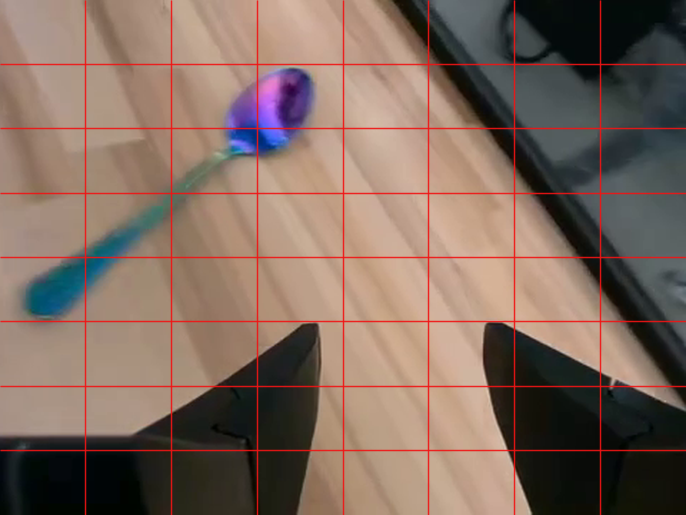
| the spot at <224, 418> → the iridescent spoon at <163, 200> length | 0.220 metres. |
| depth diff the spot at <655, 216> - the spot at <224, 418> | 1.830 metres. |
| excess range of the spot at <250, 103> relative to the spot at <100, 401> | 0.078 metres. |
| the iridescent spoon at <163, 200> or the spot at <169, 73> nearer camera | The iridescent spoon at <163, 200>. |
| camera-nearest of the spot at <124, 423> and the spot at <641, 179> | The spot at <124, 423>. |
